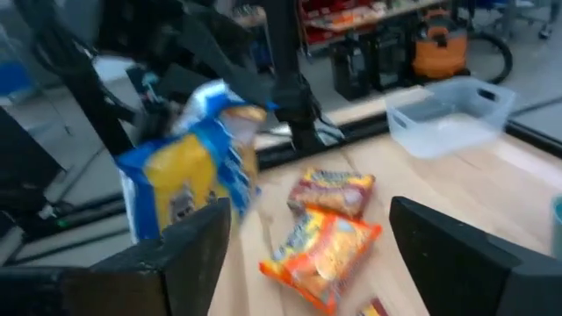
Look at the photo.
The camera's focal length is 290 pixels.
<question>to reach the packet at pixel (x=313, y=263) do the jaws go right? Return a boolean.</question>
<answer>true</answer>
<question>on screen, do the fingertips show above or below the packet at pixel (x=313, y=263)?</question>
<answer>above</answer>
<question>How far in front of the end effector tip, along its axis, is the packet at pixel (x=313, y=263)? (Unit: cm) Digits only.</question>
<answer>19.1</answer>
